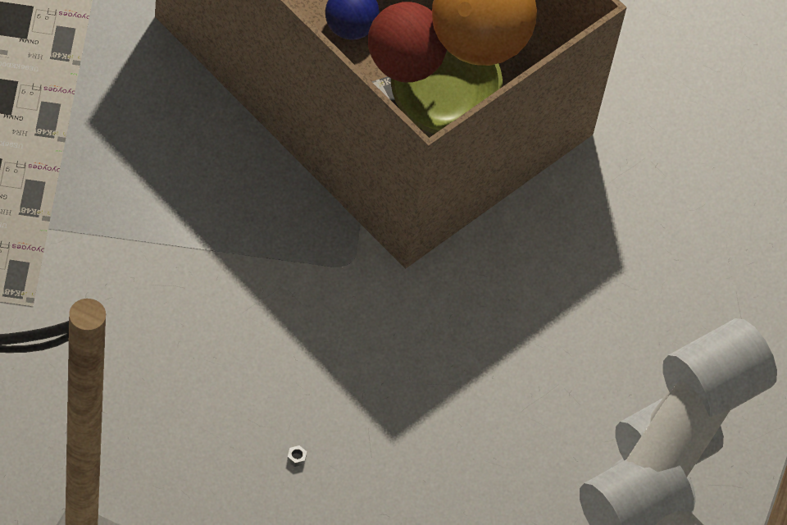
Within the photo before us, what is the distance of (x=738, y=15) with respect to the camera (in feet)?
8.583

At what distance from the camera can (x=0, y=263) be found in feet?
7.958

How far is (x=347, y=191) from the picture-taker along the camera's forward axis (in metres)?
2.462

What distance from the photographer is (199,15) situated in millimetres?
2493

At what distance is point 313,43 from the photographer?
2366mm

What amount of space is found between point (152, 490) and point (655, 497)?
0.414 metres

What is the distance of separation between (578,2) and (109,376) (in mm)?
452

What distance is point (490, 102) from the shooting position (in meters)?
2.339

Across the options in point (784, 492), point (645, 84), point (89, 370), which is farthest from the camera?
point (784, 492)

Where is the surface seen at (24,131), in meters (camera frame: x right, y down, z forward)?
(-0.286, -0.101, 2.490)

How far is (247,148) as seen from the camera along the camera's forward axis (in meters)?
2.502

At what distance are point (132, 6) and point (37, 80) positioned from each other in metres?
0.104

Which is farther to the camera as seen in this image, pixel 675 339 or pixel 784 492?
pixel 784 492

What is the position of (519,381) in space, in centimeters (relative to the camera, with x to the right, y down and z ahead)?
(9.4, 9.0, 241.5)

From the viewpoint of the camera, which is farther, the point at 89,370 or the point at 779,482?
the point at 779,482

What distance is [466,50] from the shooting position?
239.1 centimetres

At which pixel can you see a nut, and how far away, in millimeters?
[299, 451], 2362 millimeters

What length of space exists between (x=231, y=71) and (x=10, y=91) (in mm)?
173
